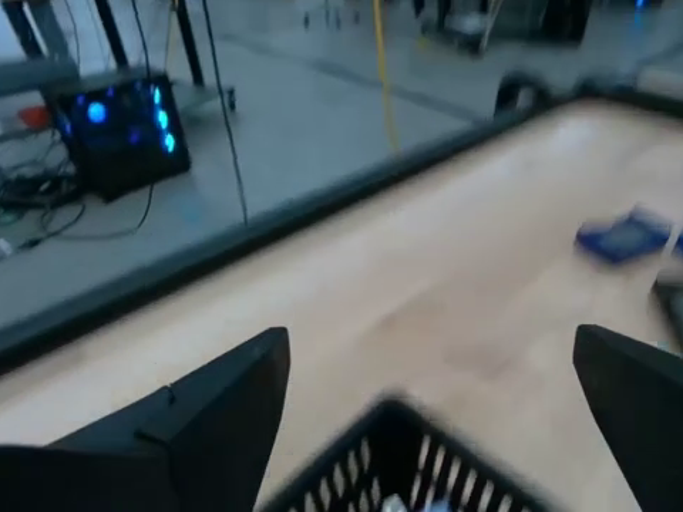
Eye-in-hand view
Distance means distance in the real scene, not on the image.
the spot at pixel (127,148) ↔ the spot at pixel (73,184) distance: 1.2 feet
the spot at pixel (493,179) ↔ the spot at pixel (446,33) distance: 14.1 feet
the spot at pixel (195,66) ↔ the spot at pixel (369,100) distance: 3.9 feet
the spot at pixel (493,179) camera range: 1.4 feet
